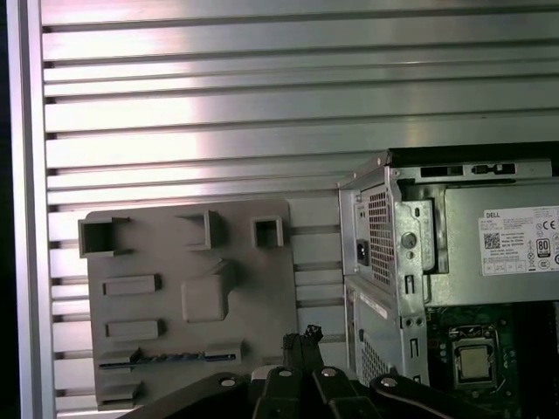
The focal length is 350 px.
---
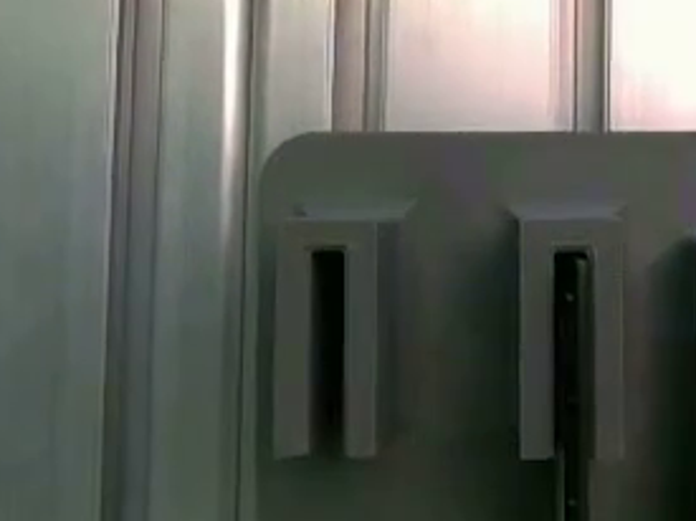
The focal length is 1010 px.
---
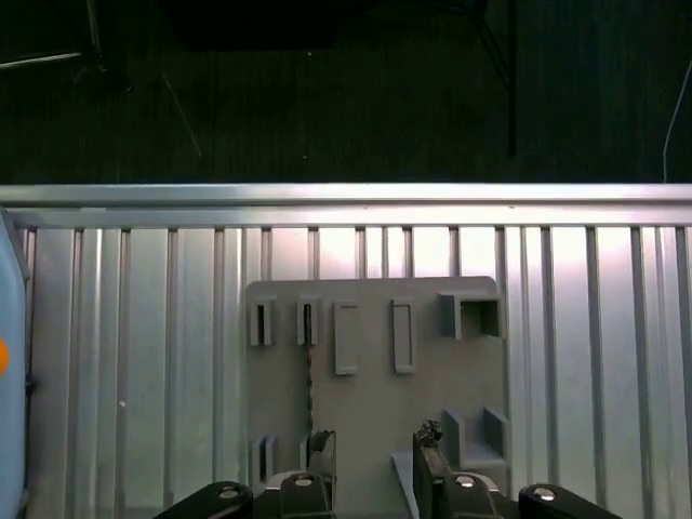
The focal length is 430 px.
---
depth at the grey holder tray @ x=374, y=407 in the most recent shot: 34.7 cm
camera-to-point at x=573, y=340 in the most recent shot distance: 36.0 cm
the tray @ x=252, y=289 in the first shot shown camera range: 36.9 cm
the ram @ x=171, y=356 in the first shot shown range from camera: 35.7 cm
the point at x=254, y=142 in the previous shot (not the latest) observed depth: 18.1 cm
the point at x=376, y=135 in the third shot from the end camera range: 38.2 cm
